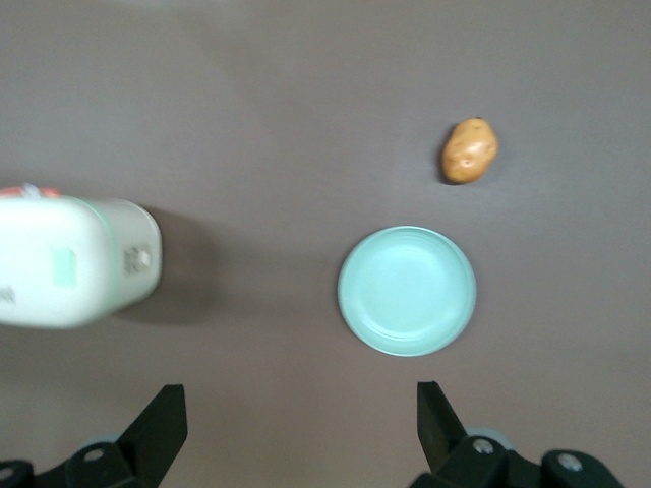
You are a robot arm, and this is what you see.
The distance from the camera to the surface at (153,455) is 11.3 cm.
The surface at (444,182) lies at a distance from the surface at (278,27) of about 34.4 cm.
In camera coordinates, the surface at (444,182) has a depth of 59.1 cm.
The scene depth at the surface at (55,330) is 67.0 cm.
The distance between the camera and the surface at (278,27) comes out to 59.1 cm.
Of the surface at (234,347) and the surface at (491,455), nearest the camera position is the surface at (491,455).
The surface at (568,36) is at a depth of 55.7 cm.
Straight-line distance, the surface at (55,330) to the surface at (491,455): 78.0 cm.
